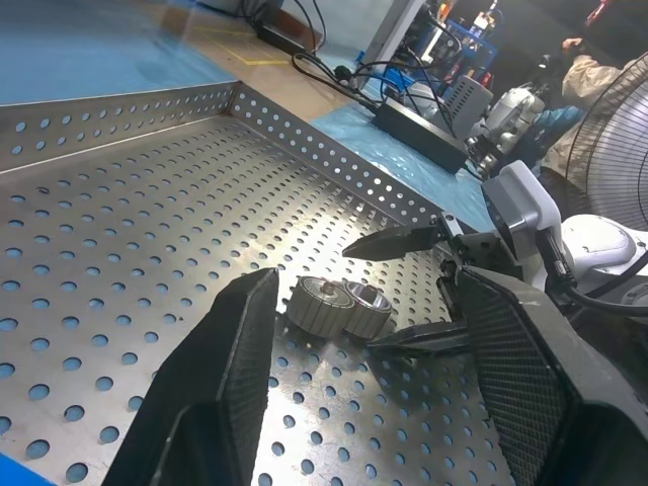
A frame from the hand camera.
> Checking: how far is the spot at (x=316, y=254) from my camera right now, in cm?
Depth: 30.5 cm.
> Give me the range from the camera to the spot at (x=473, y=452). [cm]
The spot at (x=473, y=452) sits about 22.4 cm away.
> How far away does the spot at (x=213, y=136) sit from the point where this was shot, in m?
Estimated at 0.378 m.
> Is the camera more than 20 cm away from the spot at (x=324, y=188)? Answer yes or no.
Yes.
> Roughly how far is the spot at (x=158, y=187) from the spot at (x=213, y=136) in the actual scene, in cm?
Just about 12.8 cm.
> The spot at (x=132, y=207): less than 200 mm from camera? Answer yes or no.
No.
